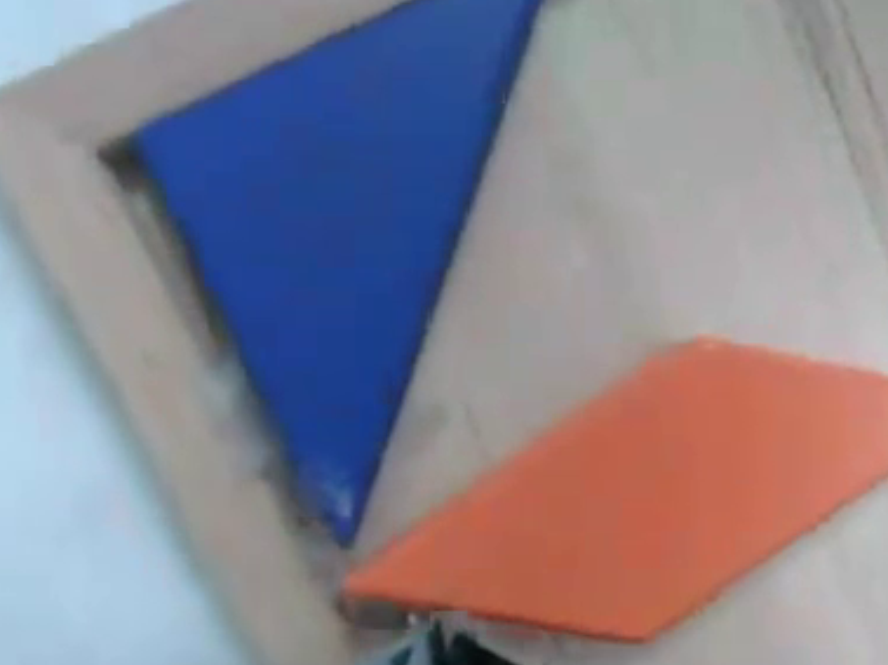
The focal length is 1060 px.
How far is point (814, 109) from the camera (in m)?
0.133
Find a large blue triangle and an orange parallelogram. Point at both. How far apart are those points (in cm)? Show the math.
Large blue triangle: at (344, 200), depth ≈ 12.7 cm
Orange parallelogram: at (661, 487), depth ≈ 13.3 cm
Difference across the image ≈ 5.2 cm
Depth difference = 13.3 - 12.7 = 0.6 cm
Total distance = √(difference across the image² + depth difference²) = √(5.2² + 0.6²) = 5.2 cm
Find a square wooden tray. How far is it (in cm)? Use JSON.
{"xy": [57, 215], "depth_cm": 12.7}
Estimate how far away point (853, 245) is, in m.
0.135
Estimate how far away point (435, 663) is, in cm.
12.2
